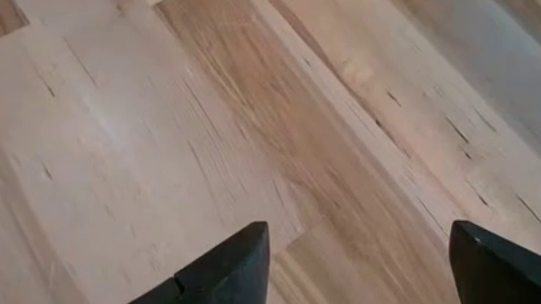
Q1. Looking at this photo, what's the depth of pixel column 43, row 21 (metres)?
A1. around 0.189 metres

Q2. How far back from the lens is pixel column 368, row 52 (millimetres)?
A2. around 183 millimetres

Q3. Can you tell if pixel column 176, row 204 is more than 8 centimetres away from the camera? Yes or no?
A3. yes

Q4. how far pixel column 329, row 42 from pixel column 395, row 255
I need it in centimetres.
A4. around 9.5 centimetres

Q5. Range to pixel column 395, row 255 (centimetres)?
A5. around 15.1 centimetres

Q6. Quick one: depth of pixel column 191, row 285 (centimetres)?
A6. around 7.3 centimetres

